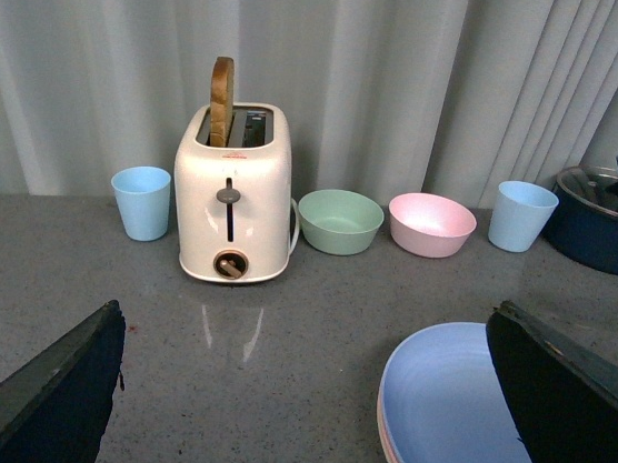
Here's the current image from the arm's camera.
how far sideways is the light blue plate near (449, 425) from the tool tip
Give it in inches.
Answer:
Should be 6 inches to the right.
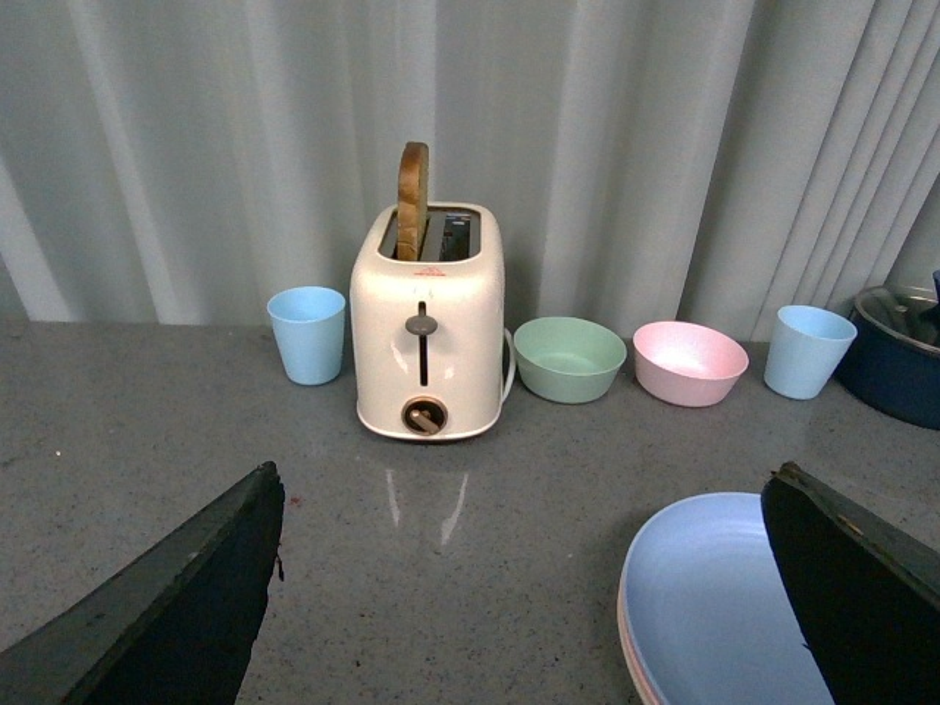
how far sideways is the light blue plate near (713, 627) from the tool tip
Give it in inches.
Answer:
Should be 6 inches to the right.
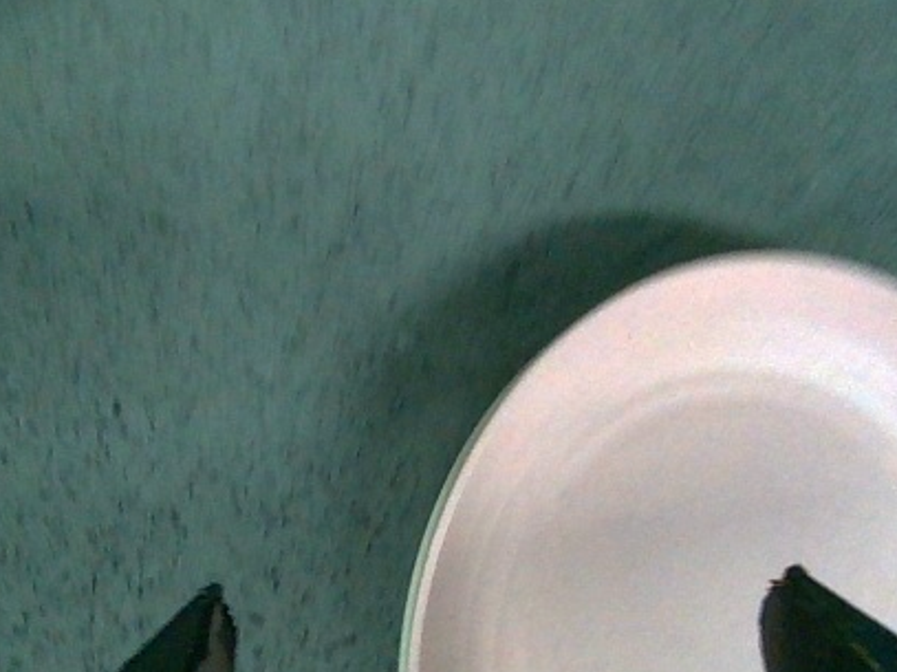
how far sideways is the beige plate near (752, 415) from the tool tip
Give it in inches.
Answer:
Should be 4 inches to the right.
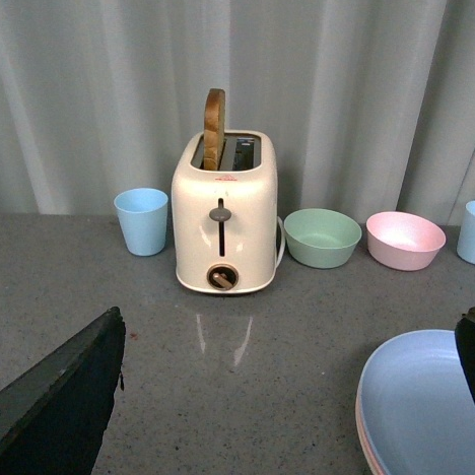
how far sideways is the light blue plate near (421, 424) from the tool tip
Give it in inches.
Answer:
Should be 6 inches to the right.
